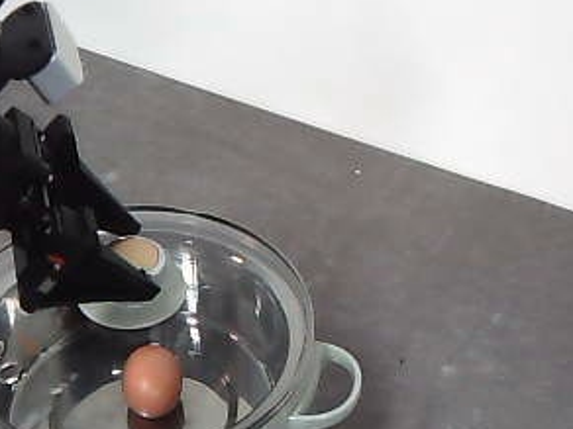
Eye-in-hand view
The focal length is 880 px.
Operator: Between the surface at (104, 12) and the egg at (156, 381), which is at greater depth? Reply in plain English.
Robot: The surface at (104, 12) lies farther out.
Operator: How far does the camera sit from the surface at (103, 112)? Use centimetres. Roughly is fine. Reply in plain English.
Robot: It's 101 centimetres away.
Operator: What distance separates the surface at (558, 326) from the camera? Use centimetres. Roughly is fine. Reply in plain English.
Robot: 78 centimetres from the camera.
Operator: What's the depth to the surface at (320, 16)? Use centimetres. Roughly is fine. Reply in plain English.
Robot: The camera is 94 centimetres from the surface at (320, 16).
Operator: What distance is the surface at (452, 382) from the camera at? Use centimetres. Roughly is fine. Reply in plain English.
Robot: I'd estimate 72 centimetres.
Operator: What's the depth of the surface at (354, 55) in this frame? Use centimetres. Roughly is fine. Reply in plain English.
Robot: Estimated at 95 centimetres.
